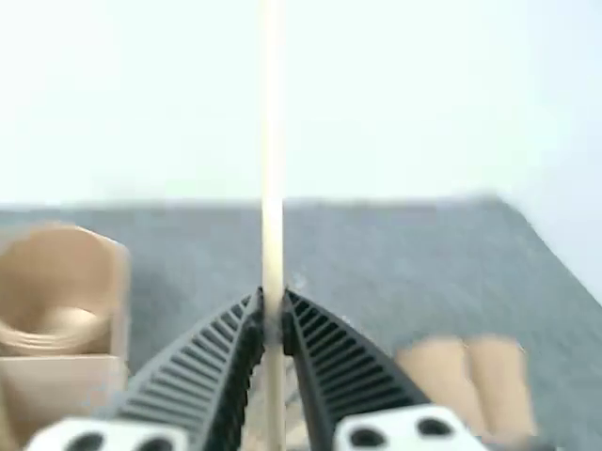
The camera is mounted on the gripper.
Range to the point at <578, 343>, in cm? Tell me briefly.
The range from the camera to the point at <578, 343> is 60 centimetres.
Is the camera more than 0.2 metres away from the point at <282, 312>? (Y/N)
N.
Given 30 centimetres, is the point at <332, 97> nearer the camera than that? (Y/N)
N.
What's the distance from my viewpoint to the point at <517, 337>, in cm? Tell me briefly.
The camera is separated from the point at <517, 337> by 56 centimetres.
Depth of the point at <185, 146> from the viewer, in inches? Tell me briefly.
The estimated depth of the point at <185, 146> from the camera is 21 inches.
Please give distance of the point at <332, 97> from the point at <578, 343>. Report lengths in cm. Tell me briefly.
The real-world distance between the point at <332, 97> and the point at <578, 343> is approximately 48 centimetres.
